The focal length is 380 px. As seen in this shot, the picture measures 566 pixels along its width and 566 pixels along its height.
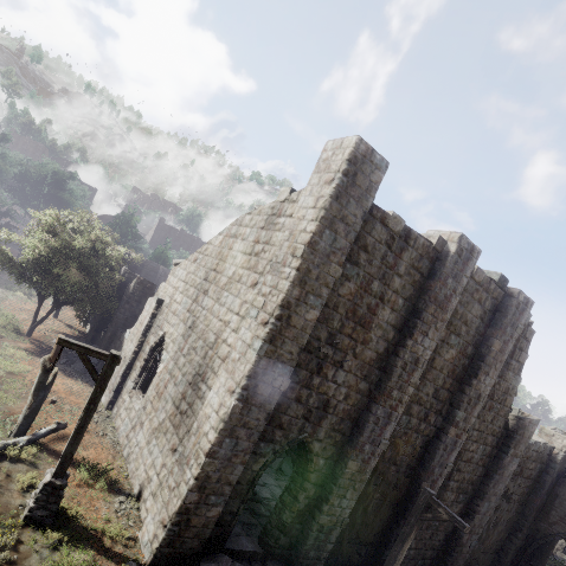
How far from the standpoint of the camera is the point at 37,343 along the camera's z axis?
21117 mm

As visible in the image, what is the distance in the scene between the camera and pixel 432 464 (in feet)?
47.2

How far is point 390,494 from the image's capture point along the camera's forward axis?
1400cm

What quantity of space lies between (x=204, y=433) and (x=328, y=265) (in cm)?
558

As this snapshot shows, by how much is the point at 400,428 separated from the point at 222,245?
30.8ft

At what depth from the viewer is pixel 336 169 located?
9.99 m

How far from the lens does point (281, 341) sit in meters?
9.83

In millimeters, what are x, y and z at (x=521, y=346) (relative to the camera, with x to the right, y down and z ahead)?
(9824, 2696, 16462)

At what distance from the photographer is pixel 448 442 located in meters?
14.6

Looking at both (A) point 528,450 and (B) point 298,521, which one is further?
(A) point 528,450

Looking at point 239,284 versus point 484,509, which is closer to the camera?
point 239,284

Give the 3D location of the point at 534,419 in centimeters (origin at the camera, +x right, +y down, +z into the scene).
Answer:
(1124, 621, 1764)

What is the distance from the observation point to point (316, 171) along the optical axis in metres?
10.7

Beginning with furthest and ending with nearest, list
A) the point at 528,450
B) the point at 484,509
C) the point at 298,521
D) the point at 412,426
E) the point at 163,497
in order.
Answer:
the point at 528,450, the point at 484,509, the point at 412,426, the point at 298,521, the point at 163,497

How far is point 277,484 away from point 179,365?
8.27m

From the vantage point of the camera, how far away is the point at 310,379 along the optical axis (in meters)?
11.1

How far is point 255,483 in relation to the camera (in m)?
10.7

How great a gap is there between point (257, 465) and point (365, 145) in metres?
9.25

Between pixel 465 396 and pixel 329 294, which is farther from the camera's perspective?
pixel 465 396

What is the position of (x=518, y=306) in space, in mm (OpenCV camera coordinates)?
(8681, 926, 14880)

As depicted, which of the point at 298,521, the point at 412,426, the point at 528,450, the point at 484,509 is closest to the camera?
the point at 298,521

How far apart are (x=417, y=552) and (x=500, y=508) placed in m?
5.50

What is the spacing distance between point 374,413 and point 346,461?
5.88 ft
